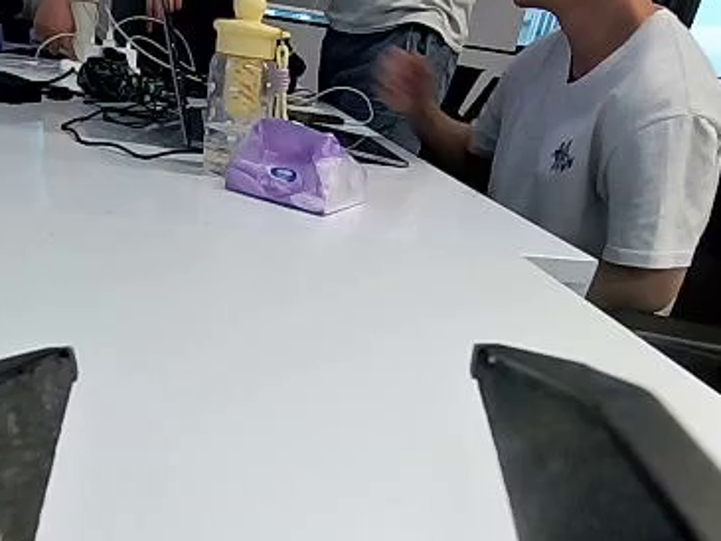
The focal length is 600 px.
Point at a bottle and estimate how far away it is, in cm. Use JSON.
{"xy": [241, 93], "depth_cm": 63.2}
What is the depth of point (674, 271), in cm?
71.7
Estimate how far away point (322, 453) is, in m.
0.253
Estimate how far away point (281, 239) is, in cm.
50.5
